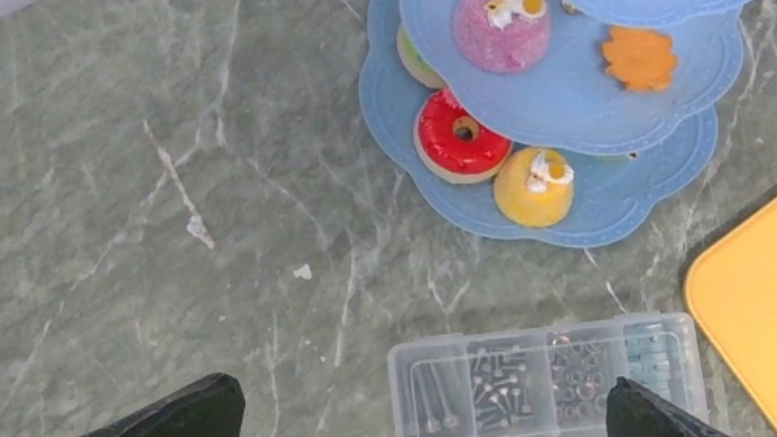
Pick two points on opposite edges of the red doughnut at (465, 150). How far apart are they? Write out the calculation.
Actual size: about 6.6 cm
Opposite edges: (418, 114), (493, 174)
Size in the image = sqrt((493 - 418)^2 + (174 - 114)^2) = 96 px
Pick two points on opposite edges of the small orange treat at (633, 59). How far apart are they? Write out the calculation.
Actual size: about 4.1 cm
Opposite edges: (605, 56), (676, 64)
Size in the image = sqrt((676 - 605)^2 + (64 - 56)^2) = 71 px
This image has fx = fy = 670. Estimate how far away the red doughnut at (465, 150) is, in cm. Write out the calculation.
Distance = focal length * actual size / size in the image = 670 * 6.6 / 96 = 46.1 cm
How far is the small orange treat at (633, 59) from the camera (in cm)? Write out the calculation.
Distance = focal length * actual size / size in the image = 670 * 4.1 / 71 = 38.7 cm
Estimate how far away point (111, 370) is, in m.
0.45
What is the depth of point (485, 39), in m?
0.36
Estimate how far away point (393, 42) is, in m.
0.49
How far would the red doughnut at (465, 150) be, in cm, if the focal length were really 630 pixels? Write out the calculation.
Distance = focal length * actual size / size in the image = 630 * 6.6 / 96 = 43.3 cm
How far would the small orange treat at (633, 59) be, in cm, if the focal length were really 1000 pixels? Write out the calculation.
Distance = focal length * actual size / size in the image = 1000 * 4.1 / 71 = 57.7 cm
